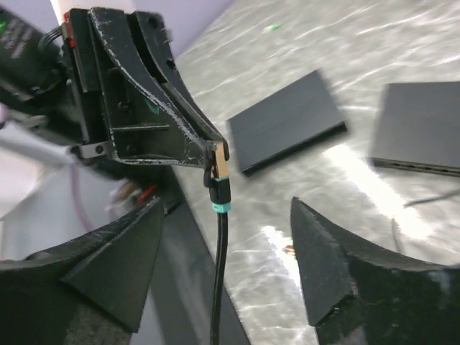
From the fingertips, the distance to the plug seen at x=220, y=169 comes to 24 mm.
